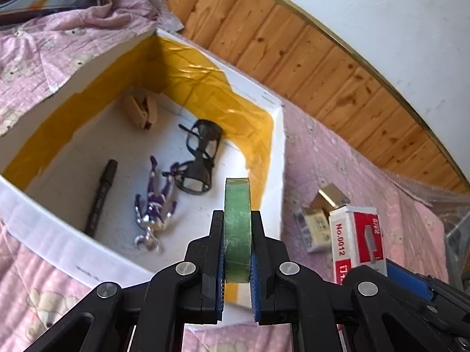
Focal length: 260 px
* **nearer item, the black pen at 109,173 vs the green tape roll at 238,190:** The green tape roll.
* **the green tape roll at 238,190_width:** 10 millimetres.
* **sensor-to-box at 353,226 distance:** 125 millimetres.
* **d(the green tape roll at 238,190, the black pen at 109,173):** 219 millimetres.
